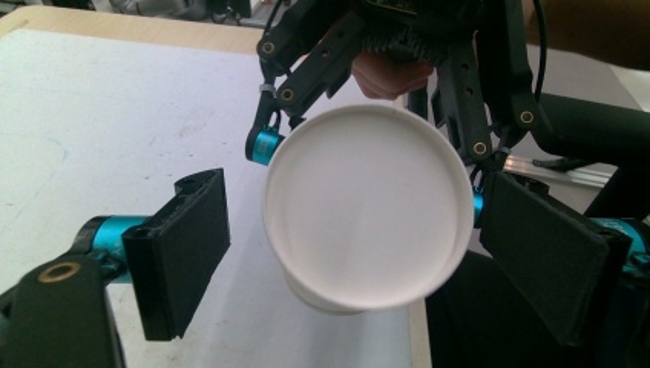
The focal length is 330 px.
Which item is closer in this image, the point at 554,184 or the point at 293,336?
the point at 293,336

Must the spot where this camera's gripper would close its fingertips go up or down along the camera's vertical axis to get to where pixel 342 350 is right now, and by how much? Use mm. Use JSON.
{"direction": "down", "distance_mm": 98}

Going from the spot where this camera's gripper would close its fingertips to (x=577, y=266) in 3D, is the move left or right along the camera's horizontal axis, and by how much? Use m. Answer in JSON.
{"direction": "right", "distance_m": 0.043}

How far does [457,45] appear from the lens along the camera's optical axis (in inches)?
5.32

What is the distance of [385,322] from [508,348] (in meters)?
0.165

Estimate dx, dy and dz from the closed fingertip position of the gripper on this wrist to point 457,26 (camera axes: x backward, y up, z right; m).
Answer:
(-0.017, 0.069, 0.043)

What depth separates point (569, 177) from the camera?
1.128m

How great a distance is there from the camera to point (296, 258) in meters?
0.088

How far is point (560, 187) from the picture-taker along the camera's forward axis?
1.091 meters

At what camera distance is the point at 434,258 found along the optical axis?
88 millimetres

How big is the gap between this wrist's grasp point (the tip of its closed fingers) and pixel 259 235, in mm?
161

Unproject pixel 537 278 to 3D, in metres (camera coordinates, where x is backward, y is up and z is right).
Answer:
(-0.078, -0.022, 0.050)

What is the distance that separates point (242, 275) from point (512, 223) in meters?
0.192

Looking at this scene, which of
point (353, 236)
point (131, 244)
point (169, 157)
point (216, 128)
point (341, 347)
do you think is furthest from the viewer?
point (216, 128)

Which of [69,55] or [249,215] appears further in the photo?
[69,55]

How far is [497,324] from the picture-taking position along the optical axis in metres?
0.322

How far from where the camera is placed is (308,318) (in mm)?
221

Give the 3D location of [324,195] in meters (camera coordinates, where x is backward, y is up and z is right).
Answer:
(-0.092, -0.003, 0.000)

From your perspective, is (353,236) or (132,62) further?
(132,62)

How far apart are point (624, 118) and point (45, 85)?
24.00 inches

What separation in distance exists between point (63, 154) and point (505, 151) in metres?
0.352

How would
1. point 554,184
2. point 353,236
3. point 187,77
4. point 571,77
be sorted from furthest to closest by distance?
point 571,77
point 554,184
point 187,77
point 353,236

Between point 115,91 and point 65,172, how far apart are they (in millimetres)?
122

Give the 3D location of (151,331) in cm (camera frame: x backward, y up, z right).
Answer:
(-7.1, -3.2, -3.8)

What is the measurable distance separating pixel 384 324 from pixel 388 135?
167 millimetres

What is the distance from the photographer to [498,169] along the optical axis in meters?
0.136

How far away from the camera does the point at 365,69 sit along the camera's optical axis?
18.9 cm
